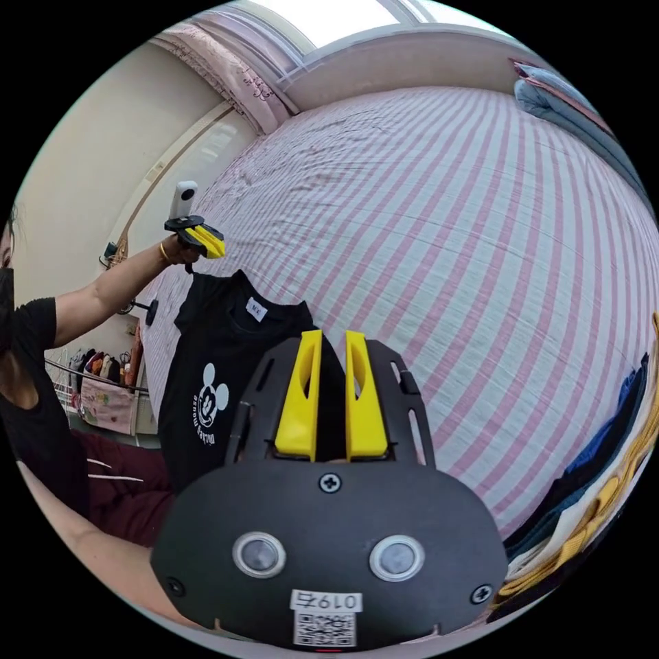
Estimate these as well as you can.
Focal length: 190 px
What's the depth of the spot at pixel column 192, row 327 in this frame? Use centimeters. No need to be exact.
46 centimeters

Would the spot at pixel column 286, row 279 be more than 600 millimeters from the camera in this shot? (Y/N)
N

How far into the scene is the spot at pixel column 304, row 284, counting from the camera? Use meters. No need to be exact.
0.27 meters

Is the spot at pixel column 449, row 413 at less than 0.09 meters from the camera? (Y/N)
N

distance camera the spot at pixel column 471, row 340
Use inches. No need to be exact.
6 inches

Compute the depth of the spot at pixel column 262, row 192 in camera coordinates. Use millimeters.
505 millimeters

